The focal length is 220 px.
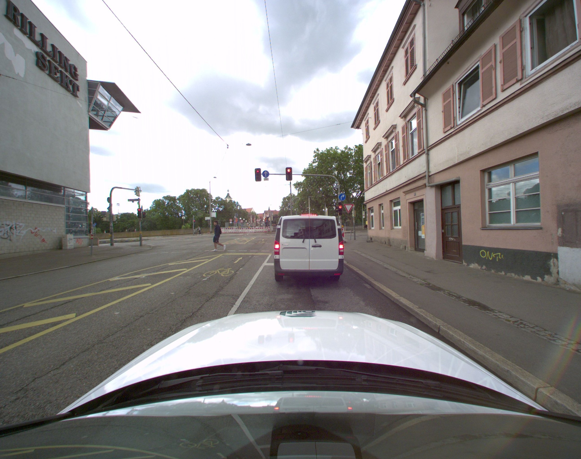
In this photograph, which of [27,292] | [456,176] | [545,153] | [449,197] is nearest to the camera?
[545,153]

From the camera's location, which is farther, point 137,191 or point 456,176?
point 137,191

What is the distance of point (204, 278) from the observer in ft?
21.5

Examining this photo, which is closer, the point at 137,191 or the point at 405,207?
the point at 405,207

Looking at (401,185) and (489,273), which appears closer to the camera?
(489,273)

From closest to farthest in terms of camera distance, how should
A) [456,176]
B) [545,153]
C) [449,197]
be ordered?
[545,153] → [456,176] → [449,197]

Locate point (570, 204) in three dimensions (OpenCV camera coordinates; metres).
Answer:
(5.86, -0.49, 4.61)

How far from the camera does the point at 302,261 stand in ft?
18.3

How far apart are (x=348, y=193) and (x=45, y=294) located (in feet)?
142

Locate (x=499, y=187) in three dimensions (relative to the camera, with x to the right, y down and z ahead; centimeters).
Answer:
(601, -119, 638)

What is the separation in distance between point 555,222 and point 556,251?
634 millimetres

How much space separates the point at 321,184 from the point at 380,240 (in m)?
27.9

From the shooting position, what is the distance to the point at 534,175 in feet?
17.8

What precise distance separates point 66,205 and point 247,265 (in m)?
18.4

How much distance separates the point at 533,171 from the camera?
5429mm

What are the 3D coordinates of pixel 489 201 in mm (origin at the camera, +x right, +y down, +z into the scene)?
(6128, -821, 6834)

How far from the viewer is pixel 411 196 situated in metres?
11.0

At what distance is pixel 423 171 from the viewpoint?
31.9ft

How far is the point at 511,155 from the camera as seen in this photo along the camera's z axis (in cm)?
583

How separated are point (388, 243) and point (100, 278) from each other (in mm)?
14390

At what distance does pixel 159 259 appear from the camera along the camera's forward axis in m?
10.6

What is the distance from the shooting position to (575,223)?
456 cm

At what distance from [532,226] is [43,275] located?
51.1 ft
